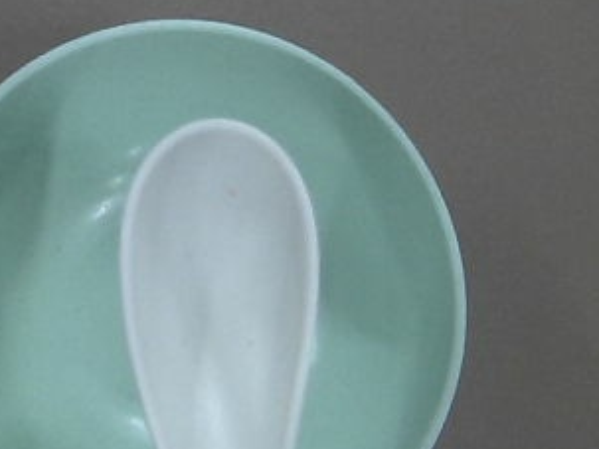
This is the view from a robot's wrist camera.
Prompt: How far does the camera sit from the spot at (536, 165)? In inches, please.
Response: 12.1 in

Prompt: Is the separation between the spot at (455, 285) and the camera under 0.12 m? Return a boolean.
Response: false

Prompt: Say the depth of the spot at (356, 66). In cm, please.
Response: 29.7 cm

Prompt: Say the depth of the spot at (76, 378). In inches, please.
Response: 9.6 in

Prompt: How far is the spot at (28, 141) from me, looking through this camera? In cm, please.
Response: 22.4 cm

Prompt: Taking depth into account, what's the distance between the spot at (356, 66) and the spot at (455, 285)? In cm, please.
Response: 9.4 cm

